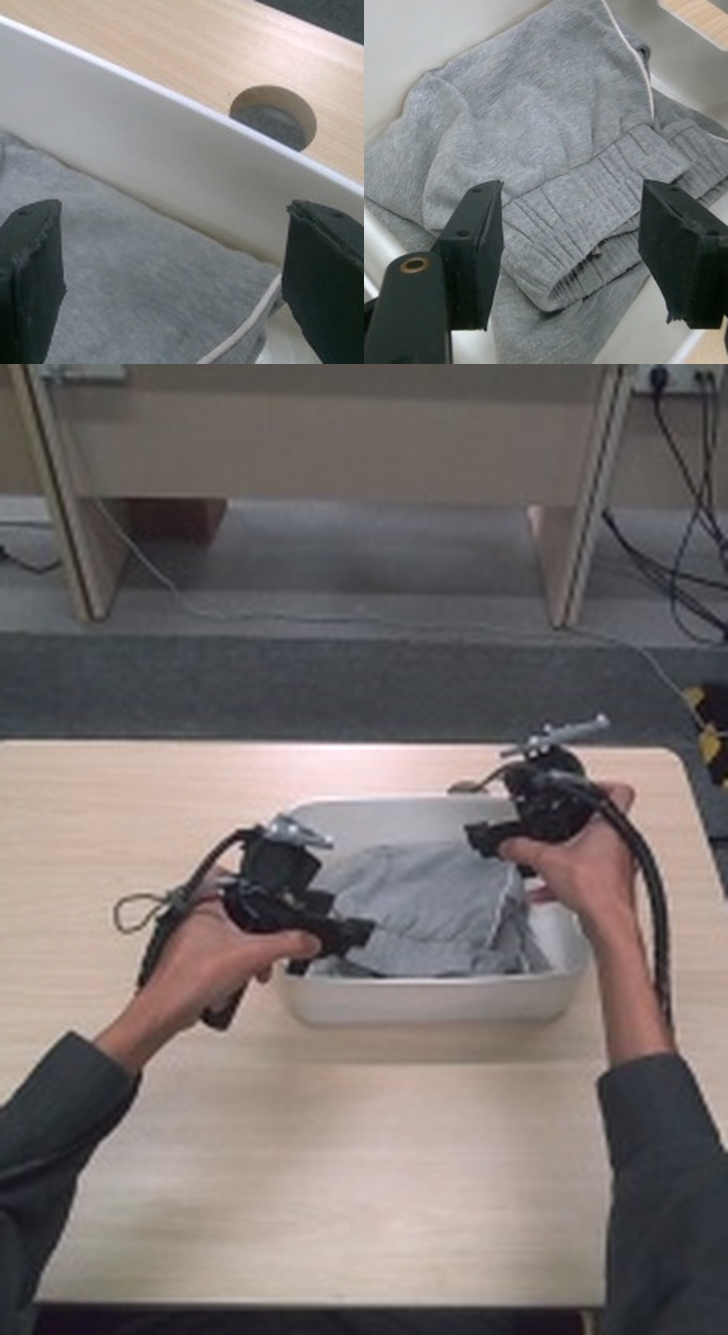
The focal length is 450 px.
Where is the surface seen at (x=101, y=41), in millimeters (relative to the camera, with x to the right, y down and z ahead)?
(-52, -89, 284)

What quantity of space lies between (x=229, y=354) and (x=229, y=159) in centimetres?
6.5

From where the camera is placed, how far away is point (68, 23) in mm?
289

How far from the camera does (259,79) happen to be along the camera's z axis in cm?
28.1

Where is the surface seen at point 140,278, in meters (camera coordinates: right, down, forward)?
(-0.015, 0.035, 0.162)

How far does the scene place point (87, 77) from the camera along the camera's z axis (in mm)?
158

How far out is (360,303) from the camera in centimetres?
7.5

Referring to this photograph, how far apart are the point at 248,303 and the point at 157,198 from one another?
0.193ft

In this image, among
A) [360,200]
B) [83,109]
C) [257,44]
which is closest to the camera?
[360,200]

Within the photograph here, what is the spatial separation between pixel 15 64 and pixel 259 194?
0.105m

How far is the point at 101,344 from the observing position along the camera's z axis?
0.522 feet

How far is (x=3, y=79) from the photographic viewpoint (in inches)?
7.12

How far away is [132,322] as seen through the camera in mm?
159

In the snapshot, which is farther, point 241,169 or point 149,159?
point 149,159

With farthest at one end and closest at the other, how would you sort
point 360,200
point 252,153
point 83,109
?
point 83,109 → point 252,153 → point 360,200

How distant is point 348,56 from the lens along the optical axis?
0.970 feet

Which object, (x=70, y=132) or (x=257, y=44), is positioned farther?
(x=257, y=44)

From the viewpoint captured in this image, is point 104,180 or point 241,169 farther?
point 104,180

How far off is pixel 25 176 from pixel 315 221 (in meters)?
0.139

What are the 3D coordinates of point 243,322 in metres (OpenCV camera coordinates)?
(0.020, 0.047, 0.151)

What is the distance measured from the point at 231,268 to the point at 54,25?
0.681 feet

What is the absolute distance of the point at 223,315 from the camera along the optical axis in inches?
5.98

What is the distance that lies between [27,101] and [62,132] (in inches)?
0.77
